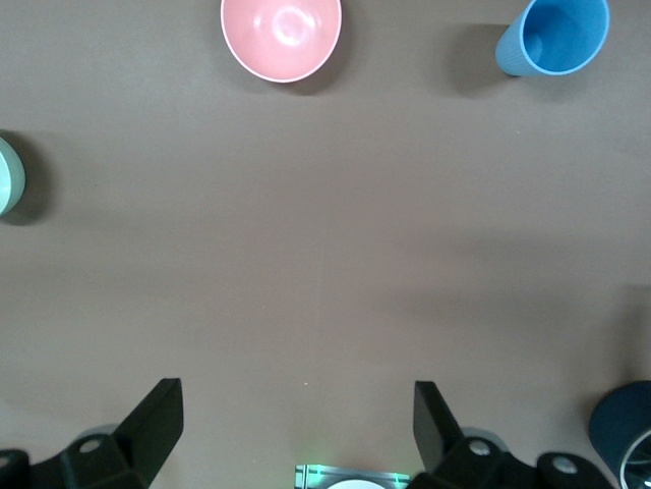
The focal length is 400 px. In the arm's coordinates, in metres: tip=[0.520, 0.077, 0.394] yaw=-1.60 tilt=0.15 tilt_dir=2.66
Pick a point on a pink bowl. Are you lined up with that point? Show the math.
Pink bowl: at (282, 35)
Spot straight below the gripper: (335, 218)
Gap right in the picture ≈ -0.062 m
Gap up in the picture ≈ 0.230 m
Picture right, in the arm's axes = (cos(yaw), sin(yaw)) = (cos(-1.60), sin(-1.60)) = (-0.029, -1.000)
Picture up, in the arm's axes = (-sin(yaw), cos(yaw)) = (1.000, -0.029)
Move = gap right · picture right + gap up · picture up = -0.062 · (-0.029, -1.000) + 0.230 · (1.000, -0.029) = (0.232, 0.055) m
Target = tip + move = (0.520, 0.077) + (0.232, 0.055) = (0.752, 0.132) m
Distance to move = √(0.232² + 0.055²) = 0.238 m
Lined up (within 0.02 m)? 0.238 ≥ 0.02, so no
